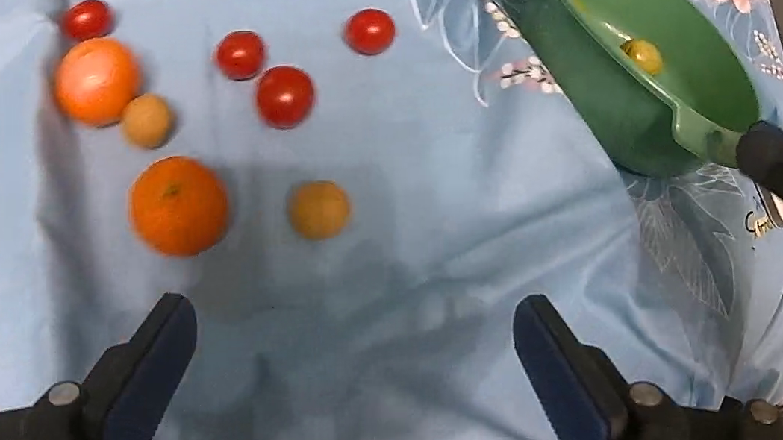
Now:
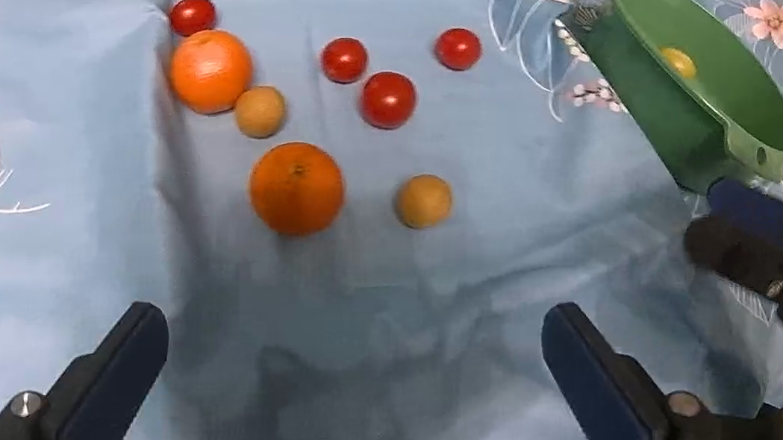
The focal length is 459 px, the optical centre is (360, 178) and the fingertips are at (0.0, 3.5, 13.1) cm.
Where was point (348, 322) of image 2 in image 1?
[237, 349]
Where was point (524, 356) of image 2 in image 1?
[437, 374]
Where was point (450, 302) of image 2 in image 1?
[349, 320]
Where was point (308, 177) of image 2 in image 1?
[183, 196]
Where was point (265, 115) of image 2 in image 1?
[150, 127]
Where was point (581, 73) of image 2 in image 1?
[509, 50]
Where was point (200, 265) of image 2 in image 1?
[86, 293]
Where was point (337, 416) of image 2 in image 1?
out of view
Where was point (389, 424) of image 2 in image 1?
out of view
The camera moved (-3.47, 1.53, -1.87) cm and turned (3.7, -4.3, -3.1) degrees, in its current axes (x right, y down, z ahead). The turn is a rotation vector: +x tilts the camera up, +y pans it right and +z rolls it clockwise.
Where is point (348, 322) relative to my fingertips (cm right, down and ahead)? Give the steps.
In image 1: (237, 349)
Lens distortion: too large to triangulate
Depth by eye ~ 17.3 cm
Right of the camera ~ -0.5 cm
Down from the camera ~ 5.7 cm
Offset = (right, down, depth) - fingertips = (-0.5, 5.7, 17.3) - (0.0, 3.5, 13.1) = (-0.5, 2.2, 4.2) cm
Between the fingers? no
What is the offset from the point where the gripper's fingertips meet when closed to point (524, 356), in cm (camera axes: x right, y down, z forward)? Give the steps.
In image 1: (437, 374)
Lens distortion: large, but it has little effect on this depth
Corrected for the turn = (437, 374) rotated by (-3.7, 4.3, 3.1) degrees = (464, 418)
Parallax in y = 418 - 356 = 62 px
Pixels from centre = 418 - 178 = 240 px
Depth = (focal length * move down - pixels from centre * move ahead) / parallax = (459 * 1.53 - 240 * (-1.87)) / 62 = (702.27 - (-448.8)) / 62 = 1151.07 / 62 = 18.6 cm
Right of the camera ~ 7.3 cm
Down from the camera ~ 8.0 cm
Offset = (right, down, depth) - fingertips = (7.3, 8.0, 18.6) - (0.0, 3.5, 13.1) = (7.3, 4.5, 5.5) cm
Between the fingers? no
